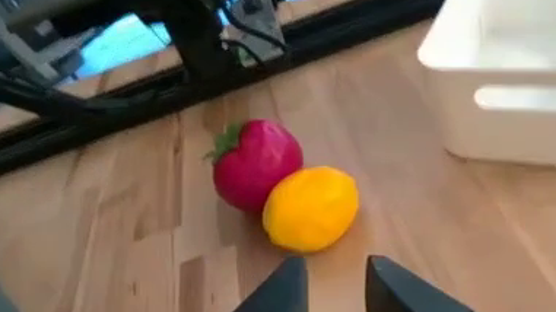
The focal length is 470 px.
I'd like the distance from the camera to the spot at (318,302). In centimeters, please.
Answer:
approximately 28.6 cm
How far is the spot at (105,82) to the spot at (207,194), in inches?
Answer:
approximately 13.0 in
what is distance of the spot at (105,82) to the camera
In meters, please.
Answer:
approximately 0.654 m
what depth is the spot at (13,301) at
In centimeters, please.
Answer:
approximately 38.0 cm
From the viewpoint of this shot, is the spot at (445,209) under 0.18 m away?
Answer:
no
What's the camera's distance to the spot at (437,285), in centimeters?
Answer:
approximately 26.8 cm
